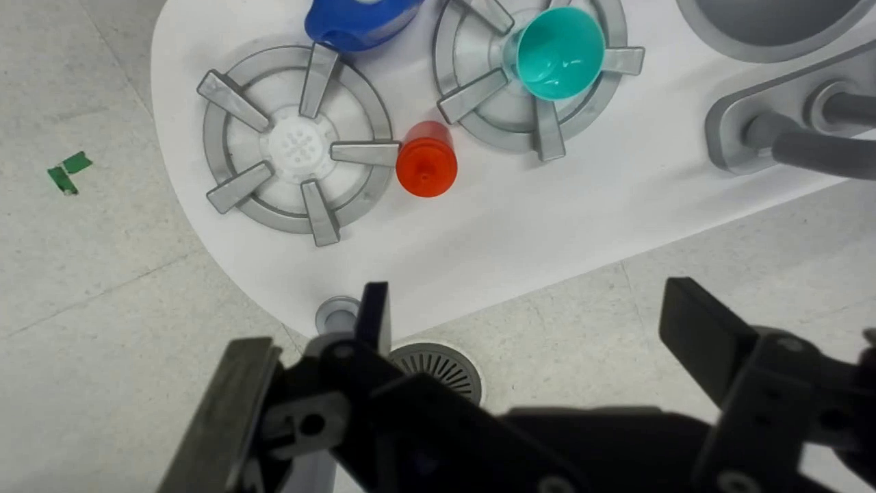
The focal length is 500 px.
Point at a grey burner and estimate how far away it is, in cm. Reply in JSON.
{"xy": [302, 153], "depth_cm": 35.0}
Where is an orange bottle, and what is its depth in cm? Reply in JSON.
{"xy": [427, 156], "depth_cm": 27.4}
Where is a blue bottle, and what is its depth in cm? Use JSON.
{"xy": [351, 24], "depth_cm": 24.9}
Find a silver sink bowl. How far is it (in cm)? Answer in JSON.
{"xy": [764, 31], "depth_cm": 34.5}
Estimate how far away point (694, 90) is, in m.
0.355
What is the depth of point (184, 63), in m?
0.339
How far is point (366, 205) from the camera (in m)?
0.369
